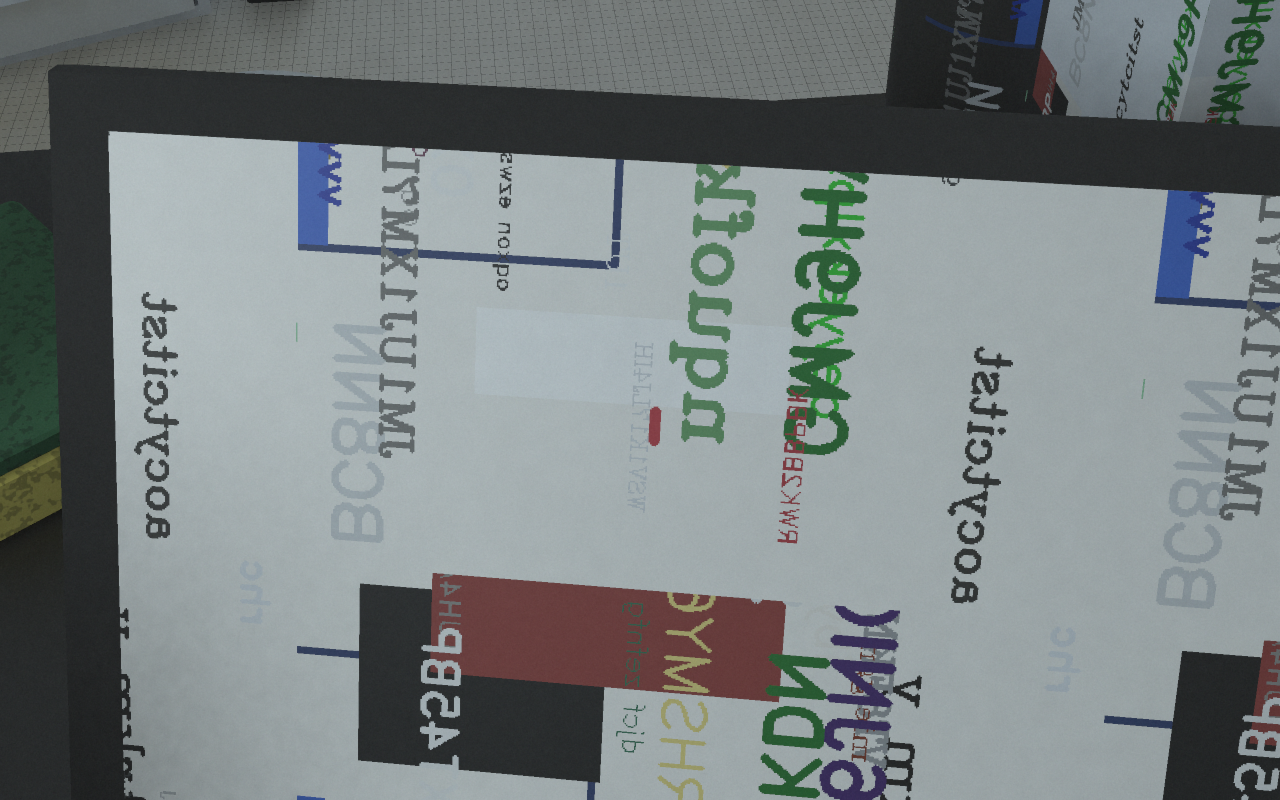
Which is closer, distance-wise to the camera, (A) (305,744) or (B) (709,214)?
(B) (709,214)

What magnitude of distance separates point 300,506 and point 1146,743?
0.129m

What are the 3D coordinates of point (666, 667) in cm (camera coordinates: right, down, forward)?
(0.4, 4.0, 22.9)

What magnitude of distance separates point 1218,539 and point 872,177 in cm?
7.1

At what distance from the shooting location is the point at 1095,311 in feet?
0.694

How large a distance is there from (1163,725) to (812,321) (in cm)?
7.8

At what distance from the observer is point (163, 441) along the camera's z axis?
23.0cm

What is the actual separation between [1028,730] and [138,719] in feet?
0.445

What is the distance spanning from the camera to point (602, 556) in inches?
8.91

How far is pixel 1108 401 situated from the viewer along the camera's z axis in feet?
0.702

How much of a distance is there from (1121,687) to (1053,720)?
11 millimetres

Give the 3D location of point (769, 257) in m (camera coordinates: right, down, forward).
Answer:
(0.018, -0.020, 0.215)

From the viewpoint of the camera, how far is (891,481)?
21.9 centimetres

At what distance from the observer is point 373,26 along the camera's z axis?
1.992 m

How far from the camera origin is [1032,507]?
218 millimetres

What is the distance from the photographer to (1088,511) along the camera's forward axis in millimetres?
217

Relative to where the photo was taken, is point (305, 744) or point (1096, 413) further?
point (305, 744)

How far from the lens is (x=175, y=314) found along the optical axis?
0.225m

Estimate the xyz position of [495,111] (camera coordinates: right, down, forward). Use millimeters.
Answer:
(-20, -40, 215)
